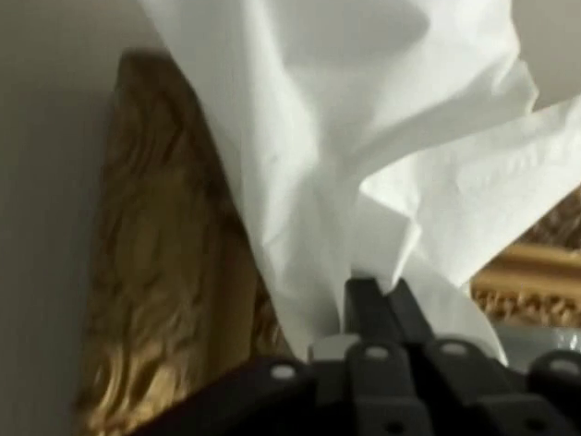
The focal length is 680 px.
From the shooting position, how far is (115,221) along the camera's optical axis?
0.572ft

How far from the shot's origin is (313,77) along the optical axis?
163mm

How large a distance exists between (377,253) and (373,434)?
0.067 metres

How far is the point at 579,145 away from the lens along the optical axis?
0.176 meters

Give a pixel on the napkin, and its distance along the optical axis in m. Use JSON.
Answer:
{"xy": [320, 66], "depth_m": 0.163}

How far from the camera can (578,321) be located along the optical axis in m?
0.258

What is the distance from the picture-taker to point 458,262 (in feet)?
0.557

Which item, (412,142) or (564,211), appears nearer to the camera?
(412,142)

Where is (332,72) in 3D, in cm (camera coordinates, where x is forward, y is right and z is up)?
(16.3, 1.0, 3.5)

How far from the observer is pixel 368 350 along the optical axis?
0.128 m

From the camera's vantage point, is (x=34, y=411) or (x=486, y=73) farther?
(x=34, y=411)

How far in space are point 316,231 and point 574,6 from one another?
7.27 inches

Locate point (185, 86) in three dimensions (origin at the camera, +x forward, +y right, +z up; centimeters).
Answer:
(18.0, -2.8, 3.5)

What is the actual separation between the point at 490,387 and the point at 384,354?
0.066ft

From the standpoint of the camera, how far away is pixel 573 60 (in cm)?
28.0

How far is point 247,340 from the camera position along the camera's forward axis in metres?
0.190

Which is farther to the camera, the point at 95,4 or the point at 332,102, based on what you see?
the point at 95,4
